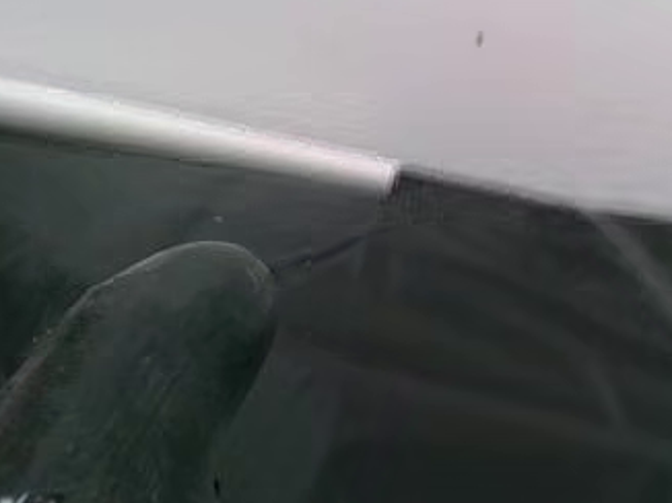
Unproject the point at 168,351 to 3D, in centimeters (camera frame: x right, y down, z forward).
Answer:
(-1.5, 0.9, 7.8)

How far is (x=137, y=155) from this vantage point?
0.642 metres

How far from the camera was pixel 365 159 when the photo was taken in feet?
2.072

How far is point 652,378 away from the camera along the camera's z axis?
1.407 feet

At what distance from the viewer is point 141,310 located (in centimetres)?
8.0

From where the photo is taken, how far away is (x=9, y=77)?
62.7 centimetres

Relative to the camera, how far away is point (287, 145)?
63.0cm

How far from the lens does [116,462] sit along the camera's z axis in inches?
2.70

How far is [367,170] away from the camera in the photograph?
63.1 centimetres

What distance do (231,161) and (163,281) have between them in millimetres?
558

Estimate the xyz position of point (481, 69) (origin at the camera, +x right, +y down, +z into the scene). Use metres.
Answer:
(0.109, -0.137, 0.613)

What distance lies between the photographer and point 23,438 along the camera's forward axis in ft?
0.215

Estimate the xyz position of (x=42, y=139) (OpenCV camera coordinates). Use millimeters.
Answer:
(-215, -84, 642)
